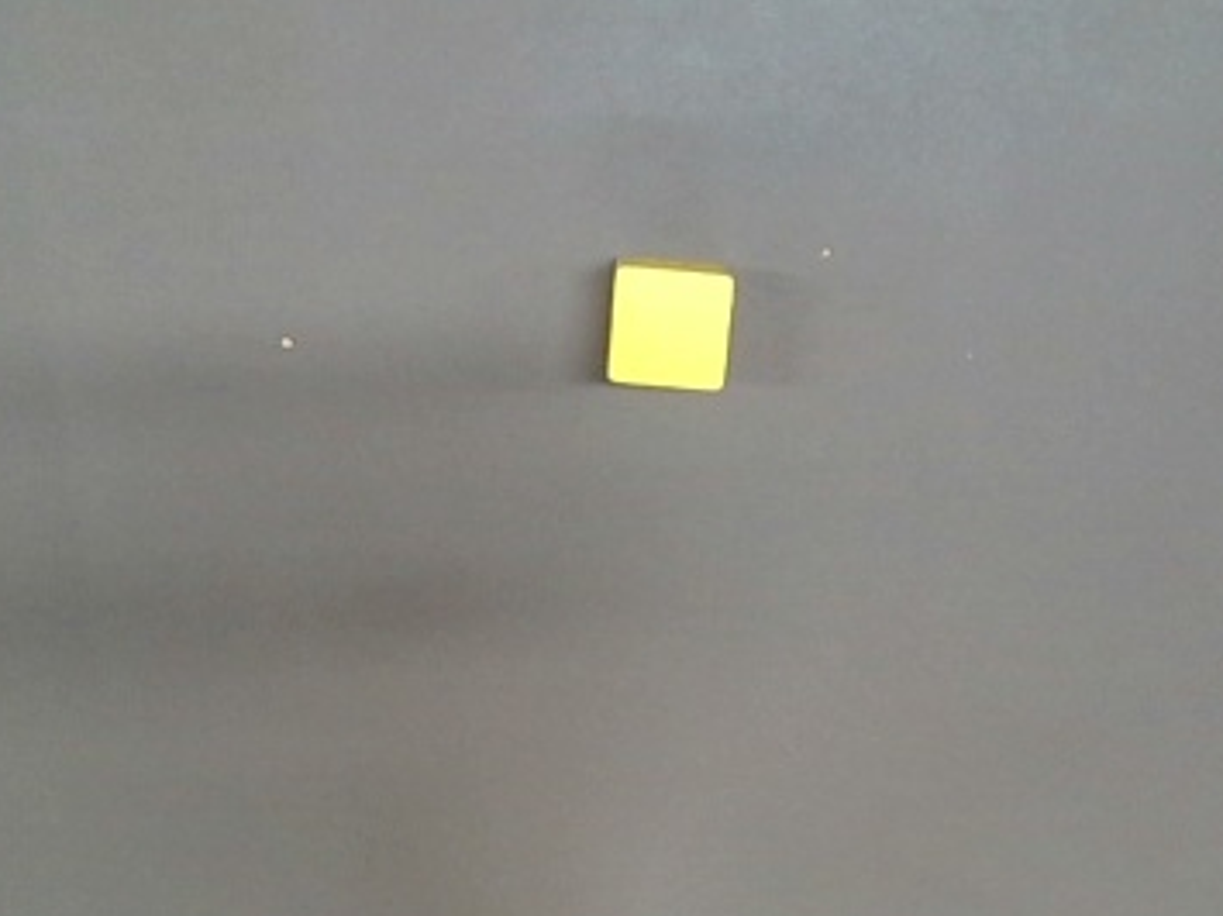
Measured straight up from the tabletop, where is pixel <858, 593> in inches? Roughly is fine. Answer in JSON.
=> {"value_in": 0}
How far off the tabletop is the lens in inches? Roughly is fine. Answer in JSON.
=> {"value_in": 24}
